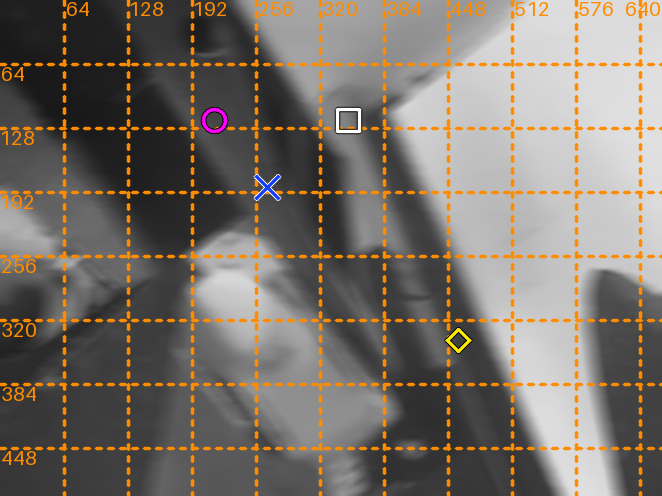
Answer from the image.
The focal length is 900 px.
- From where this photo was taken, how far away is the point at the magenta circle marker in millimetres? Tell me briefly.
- Estimated at 190 millimetres.
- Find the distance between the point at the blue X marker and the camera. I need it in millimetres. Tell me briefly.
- Close to 188 millimetres.
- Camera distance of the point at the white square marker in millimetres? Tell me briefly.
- The depth is 865 millimetres.
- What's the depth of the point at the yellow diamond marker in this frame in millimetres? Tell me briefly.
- The depth is 683 millimetres.
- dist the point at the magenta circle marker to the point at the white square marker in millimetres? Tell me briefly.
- roughly 684 millimetres
